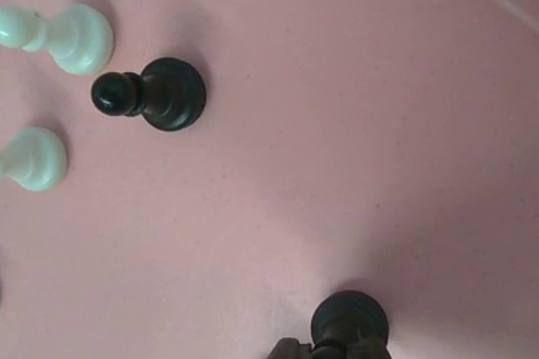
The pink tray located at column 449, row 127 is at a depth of 4 in.
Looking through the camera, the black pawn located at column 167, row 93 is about 4 in away.
